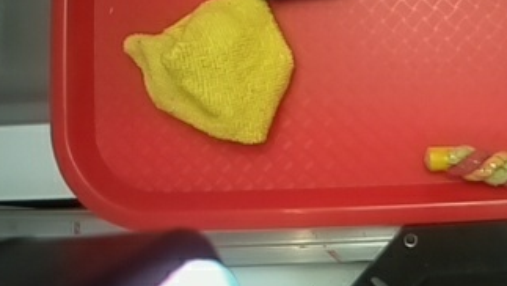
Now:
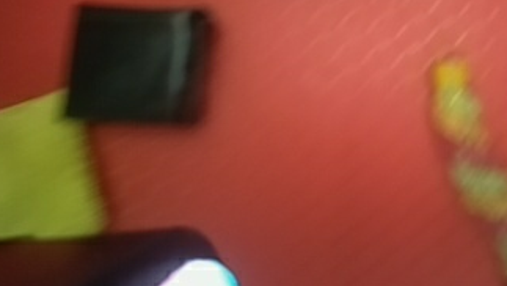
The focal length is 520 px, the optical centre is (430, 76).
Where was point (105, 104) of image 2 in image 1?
out of view
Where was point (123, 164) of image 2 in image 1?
[299, 23]
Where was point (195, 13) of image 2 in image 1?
out of view
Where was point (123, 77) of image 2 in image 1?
out of view
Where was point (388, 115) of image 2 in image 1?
out of view
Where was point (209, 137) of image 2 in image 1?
out of view
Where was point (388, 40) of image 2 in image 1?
out of view
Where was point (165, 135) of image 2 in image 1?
out of view
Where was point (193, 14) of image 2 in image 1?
out of view
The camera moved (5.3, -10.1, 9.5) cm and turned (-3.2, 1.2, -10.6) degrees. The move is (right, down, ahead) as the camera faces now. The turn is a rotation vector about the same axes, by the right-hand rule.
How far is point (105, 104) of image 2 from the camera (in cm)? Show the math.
In image 1: out of view, so can't triangulate
Estimated depth ≈ 19.7 cm
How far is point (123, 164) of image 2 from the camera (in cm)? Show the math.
In image 1: (299, 23)
Lens distortion: too large to triangulate
Estimated depth ≈ 21.3 cm
